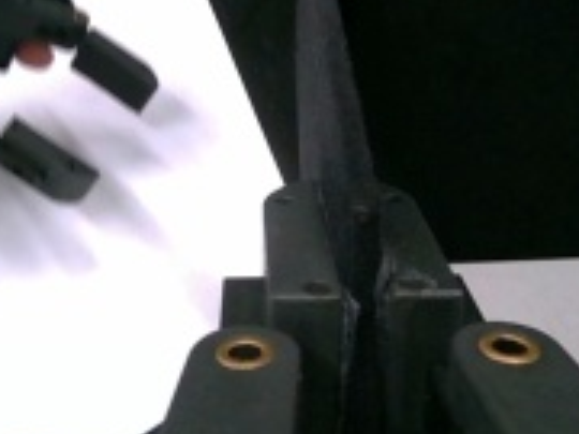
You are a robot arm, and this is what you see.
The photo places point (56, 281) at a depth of 293 mm.
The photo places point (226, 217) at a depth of 297 mm.
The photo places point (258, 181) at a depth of 307 mm.
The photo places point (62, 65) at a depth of 415 mm.
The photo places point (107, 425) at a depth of 239 mm.
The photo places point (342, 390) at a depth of 81 mm.
